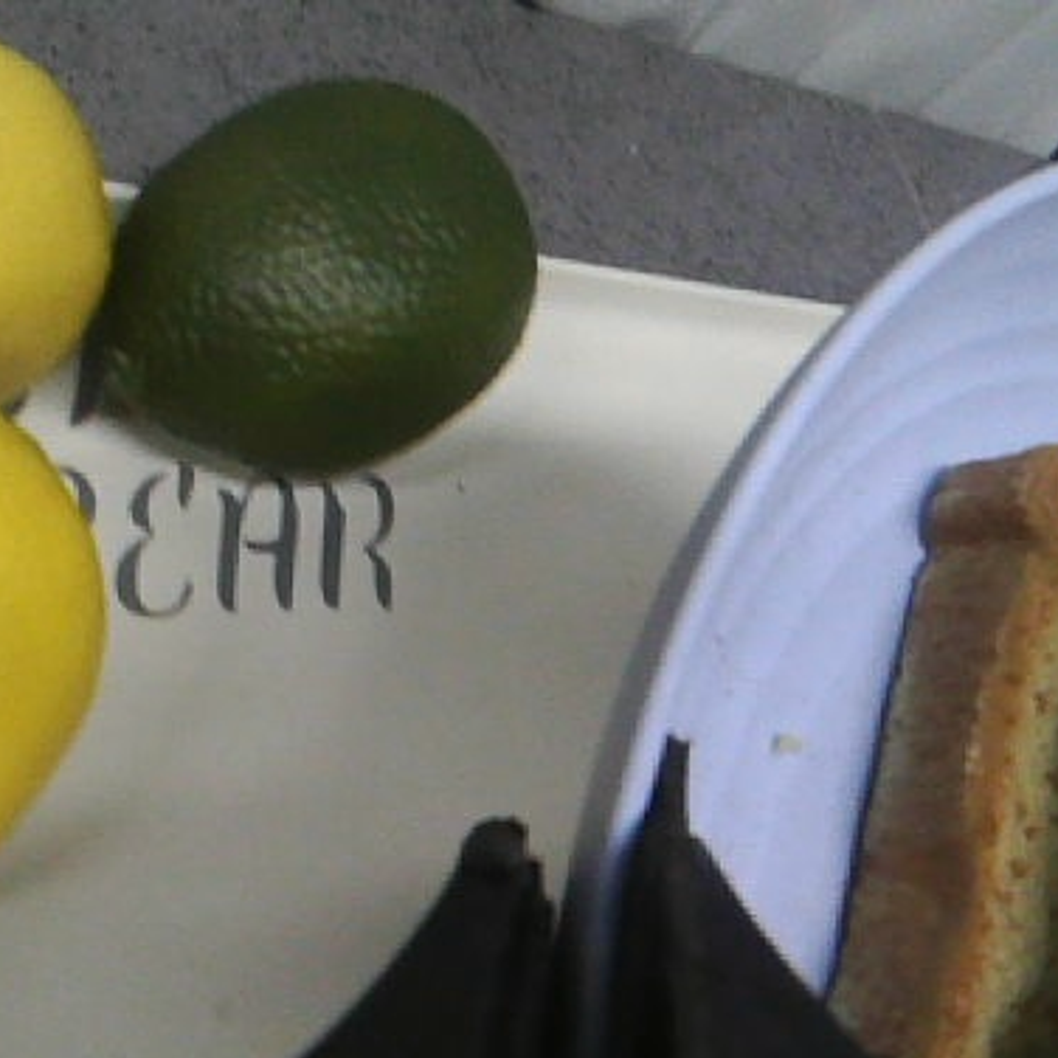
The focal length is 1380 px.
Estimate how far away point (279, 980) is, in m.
0.24
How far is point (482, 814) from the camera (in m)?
0.28
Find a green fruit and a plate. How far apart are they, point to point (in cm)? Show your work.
Green fruit: pixel (322, 288), depth: about 24.1 cm
Plate: pixel (364, 668), depth: about 27.9 cm
Offset across the image: about 6.8 cm
Depth offset = 27.9 - 24.1 = 3.8 cm
Straight-line distance = sqrt(offset across the image^2 + depth offset^2) = sqrt(6.8^2 + 3.8^2) = 7.8 cm
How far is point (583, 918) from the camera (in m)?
0.11
